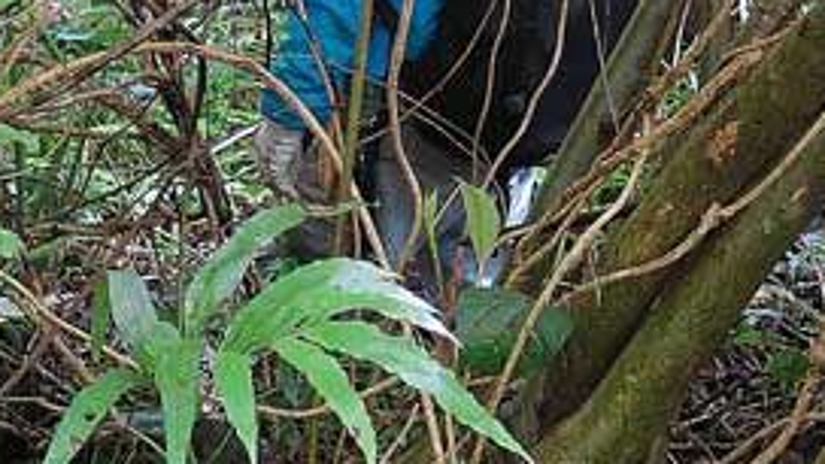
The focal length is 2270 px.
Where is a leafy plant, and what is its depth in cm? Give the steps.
Location: (247, 338)
Edges: (77, 392), (441, 326)
Size in pixels = sqrt((441 - 77)^2 + (392 - 326)^2) = 370 px
True size ≈ 31.8 cm
Depth = focal length * true size / size in pixels = 2270 * 31.8 / 370 = 195.1 cm
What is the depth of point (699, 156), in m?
2.336
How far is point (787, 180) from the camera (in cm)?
227.8
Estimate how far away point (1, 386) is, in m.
2.817
